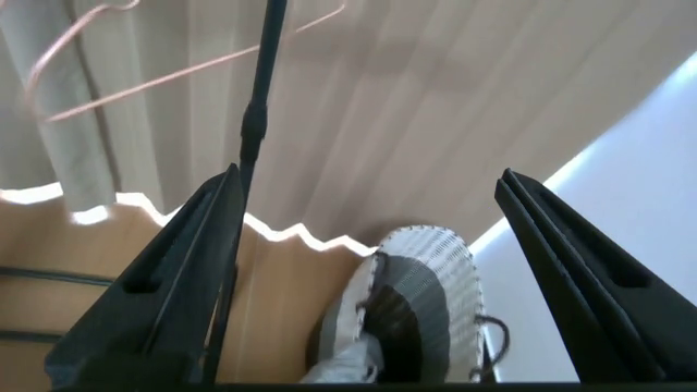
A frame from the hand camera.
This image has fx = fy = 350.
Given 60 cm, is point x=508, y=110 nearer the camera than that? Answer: No
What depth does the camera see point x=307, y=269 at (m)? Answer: 1.257 m or so.
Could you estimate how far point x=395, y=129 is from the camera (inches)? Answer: Looks like 36.3 in.
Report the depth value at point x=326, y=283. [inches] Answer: 49.2 in.
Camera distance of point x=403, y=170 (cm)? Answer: Close to 105.6 cm.
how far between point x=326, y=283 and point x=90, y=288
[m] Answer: It's about 0.708 m.
